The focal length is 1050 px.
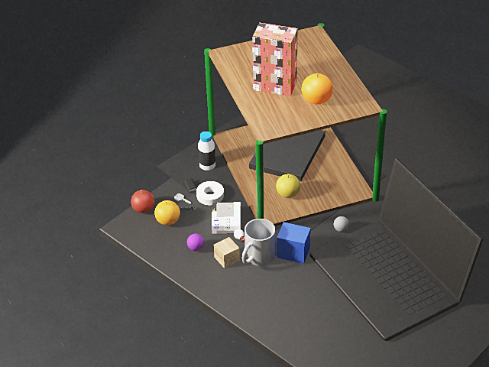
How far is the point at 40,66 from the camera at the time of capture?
14.150ft

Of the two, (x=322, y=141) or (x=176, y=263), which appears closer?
(x=176, y=263)

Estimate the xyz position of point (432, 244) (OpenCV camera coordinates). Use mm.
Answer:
(449, 145, 2497)

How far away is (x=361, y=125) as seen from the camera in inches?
116.62

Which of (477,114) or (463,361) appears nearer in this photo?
(463,361)

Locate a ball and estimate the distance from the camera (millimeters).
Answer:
(195, 241), 2590 millimeters

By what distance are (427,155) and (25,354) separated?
1369mm

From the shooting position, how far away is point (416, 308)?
2.45m

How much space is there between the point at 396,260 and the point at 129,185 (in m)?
1.46

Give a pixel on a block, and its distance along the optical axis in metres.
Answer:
[293,242], 2.539 metres

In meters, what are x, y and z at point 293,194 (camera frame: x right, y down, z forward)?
(0.128, 0.029, 2.710)

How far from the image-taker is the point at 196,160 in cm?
286.8

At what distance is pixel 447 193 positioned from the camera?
275.3cm

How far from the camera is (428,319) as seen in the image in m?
2.44

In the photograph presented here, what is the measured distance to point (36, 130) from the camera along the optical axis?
401.4cm

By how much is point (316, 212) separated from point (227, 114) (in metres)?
1.43

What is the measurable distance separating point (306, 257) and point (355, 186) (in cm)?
28.1

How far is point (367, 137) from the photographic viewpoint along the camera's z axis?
2.92 m
